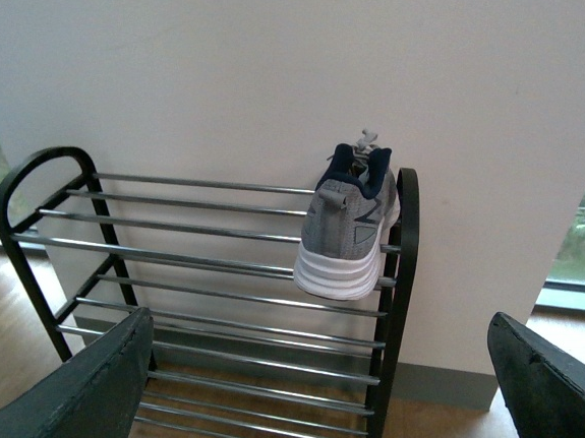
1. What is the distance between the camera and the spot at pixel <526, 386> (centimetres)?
That's 8.4 cm.
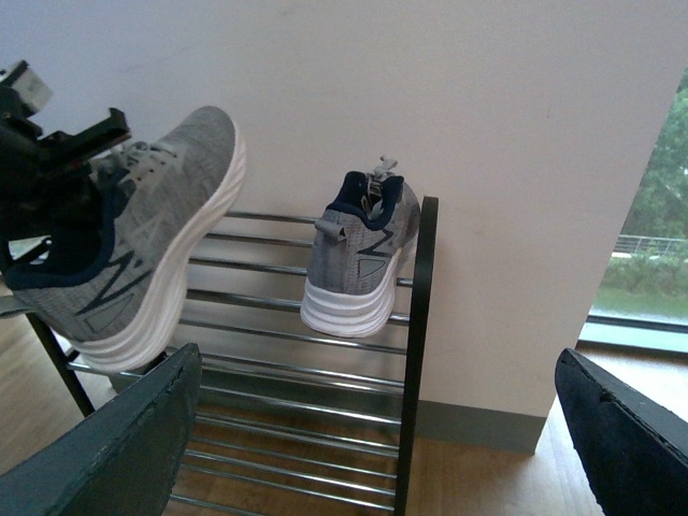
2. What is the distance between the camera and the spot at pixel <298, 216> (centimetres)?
That's 59.8 cm.
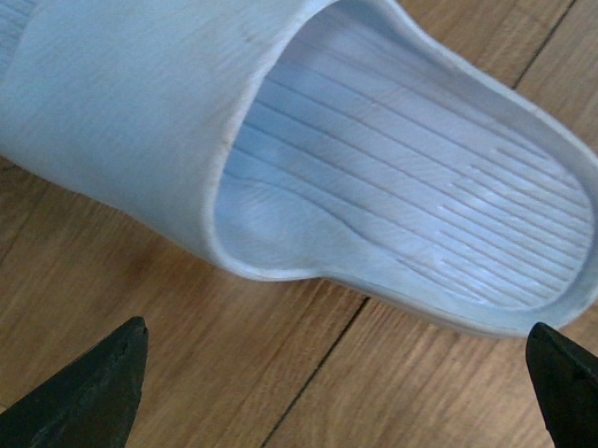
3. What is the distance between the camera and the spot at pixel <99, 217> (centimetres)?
That's 16.5 cm.
